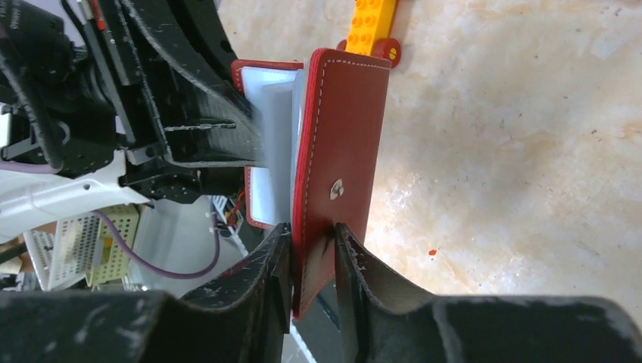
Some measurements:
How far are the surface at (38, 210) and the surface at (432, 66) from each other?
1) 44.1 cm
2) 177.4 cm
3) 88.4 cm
1)
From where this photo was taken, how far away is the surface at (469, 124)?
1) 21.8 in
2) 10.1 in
2)
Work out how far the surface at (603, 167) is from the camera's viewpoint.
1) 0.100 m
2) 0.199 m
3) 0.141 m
2)
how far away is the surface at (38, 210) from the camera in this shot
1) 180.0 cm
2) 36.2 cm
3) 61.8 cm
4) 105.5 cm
2)
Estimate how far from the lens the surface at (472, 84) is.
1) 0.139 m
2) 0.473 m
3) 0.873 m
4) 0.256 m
4)
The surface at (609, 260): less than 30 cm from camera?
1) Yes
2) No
1)
